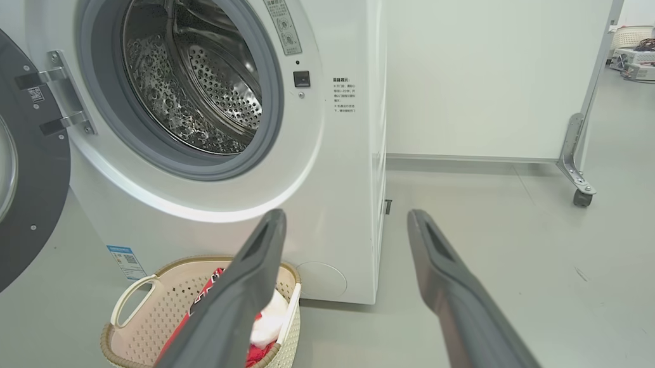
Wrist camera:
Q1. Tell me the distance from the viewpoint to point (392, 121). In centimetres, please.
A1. roughly 105.0 cm

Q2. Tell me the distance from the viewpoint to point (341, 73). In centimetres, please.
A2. roughly 41.0 cm

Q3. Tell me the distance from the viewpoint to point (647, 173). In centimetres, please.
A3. roughly 100.2 cm

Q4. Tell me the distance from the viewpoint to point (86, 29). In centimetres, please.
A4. roughly 46.9 cm

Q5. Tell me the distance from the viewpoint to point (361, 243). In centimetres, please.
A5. roughly 53.7 cm

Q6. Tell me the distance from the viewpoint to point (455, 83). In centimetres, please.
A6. roughly 95.5 cm

